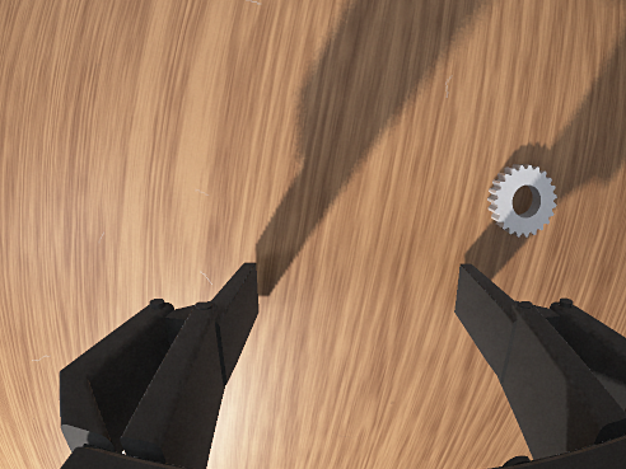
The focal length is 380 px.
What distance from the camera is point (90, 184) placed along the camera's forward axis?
157 millimetres

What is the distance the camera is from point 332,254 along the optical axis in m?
0.154

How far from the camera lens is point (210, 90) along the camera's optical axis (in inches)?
5.63

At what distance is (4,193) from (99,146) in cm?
7.6

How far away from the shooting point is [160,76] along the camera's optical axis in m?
0.143

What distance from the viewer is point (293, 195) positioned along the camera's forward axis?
0.150 m

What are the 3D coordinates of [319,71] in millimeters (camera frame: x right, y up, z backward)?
(2, 62, -138)

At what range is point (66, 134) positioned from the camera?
152 mm

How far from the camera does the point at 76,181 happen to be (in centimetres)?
15.7

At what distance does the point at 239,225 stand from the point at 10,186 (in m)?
0.135

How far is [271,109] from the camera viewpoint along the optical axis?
0.469 ft

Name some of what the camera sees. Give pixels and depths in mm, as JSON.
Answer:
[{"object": "gear", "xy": [537, 205], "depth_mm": 137}]

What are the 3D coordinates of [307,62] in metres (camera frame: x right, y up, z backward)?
(-0.003, 0.066, -0.138)
